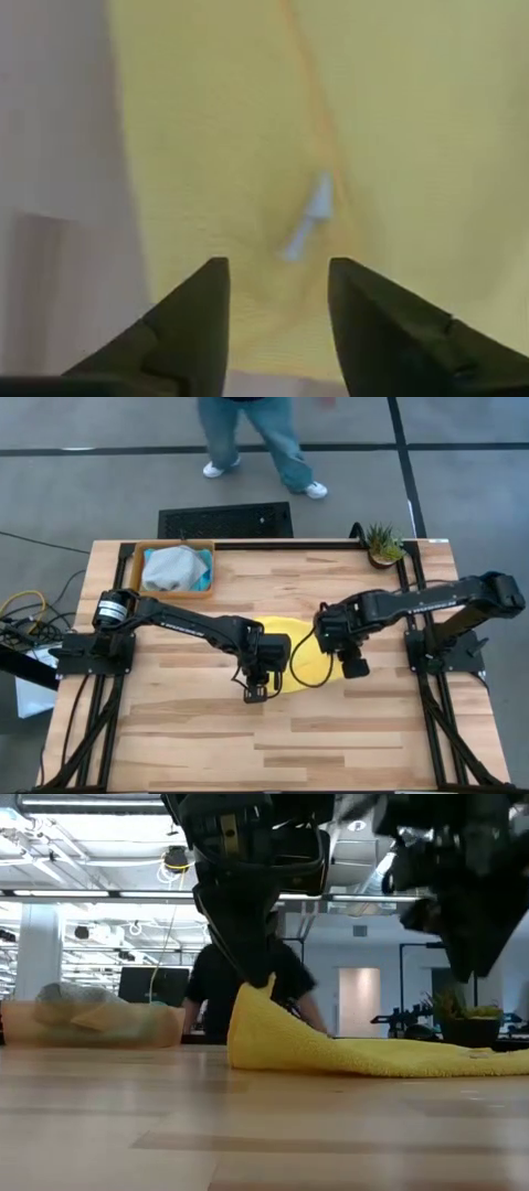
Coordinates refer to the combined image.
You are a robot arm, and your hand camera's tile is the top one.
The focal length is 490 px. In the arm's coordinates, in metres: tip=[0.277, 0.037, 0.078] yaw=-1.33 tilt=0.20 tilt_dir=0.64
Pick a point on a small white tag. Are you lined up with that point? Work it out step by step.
Small white tag: at (308, 228)
Going straight down, the gripper lands at: (276, 198)
Error right in the image ≈ 0.012 m
Error up in the image ≈ -0.012 m
Image right, in the arm's axes = (cos(yaw), sin(yaw)) = (cos(-1.33), sin(-1.33)) = (0.238, -0.971)
Image up, in the arm's axes = (-sin(yaw), cos(yaw)) = (0.971, 0.238)
Move = error right × image right + error up × image up = 0.012 × (0.238, -0.971) + (-0.012) × (0.971, 0.238) = (-0.009, -0.015) m
Target = tip + move = (0.277, 0.037) + (-0.009, -0.015) = (0.268, 0.022) m
Length of the move = √((-0.009)² + (-0.015)²) = 0.017 m
Lined up (within 0.02 m)? 0.017 < 0.02, so yes
